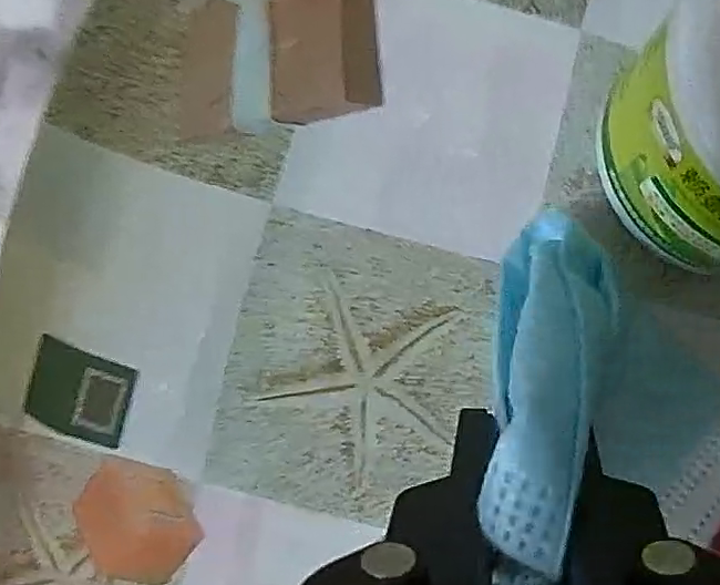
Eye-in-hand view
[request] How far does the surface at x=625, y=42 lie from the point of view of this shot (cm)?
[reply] 16
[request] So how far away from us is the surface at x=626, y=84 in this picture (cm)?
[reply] 13
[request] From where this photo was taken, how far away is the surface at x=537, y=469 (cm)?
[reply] 9
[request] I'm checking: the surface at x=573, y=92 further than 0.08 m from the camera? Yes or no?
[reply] Yes
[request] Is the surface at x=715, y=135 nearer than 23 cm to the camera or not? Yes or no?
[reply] Yes
